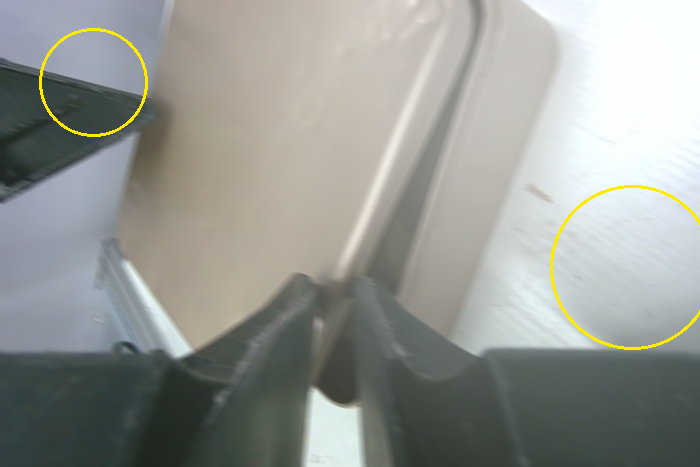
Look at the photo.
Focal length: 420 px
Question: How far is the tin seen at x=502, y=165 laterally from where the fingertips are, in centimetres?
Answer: 6.8 right

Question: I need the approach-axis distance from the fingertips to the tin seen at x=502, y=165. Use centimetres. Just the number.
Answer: 4.9

